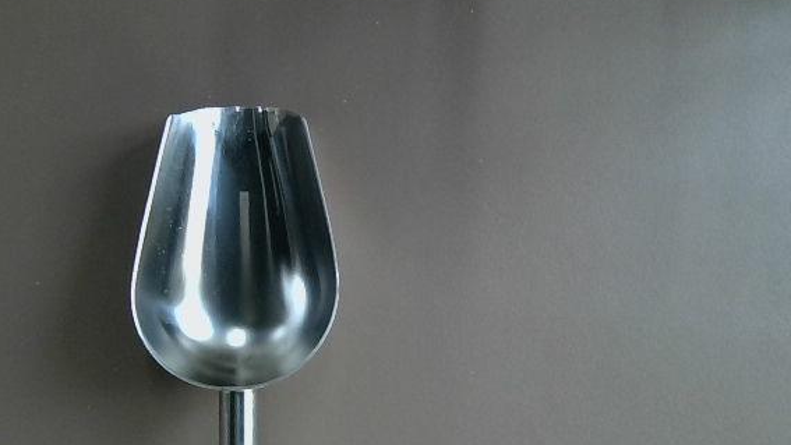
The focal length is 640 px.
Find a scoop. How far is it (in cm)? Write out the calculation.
Pixel: (235, 285)
Opposite edges: (138, 332), (302, 364)
Apparent size = sqrt((302 - 138)^2 + (364 - 332)^2) = 167 px
True size: about 7.7 cm
Distance = focal length * true size / apparent size = 640 * 7.7 / 167 = 29.5 cm
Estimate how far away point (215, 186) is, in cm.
32.1
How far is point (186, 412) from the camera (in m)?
0.34
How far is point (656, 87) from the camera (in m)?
0.34
